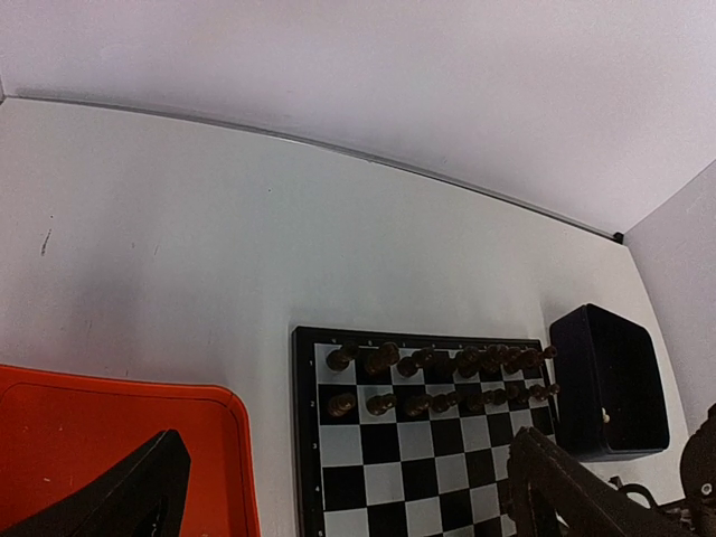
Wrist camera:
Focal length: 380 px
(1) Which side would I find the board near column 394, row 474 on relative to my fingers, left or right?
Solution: right
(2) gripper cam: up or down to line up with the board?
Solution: down
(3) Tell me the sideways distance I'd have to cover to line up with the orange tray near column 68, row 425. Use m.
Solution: 0.194 m to the left
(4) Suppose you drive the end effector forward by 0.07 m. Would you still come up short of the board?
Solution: yes
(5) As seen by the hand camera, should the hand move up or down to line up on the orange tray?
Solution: down
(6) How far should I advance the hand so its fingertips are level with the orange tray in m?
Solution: approximately 0.069 m
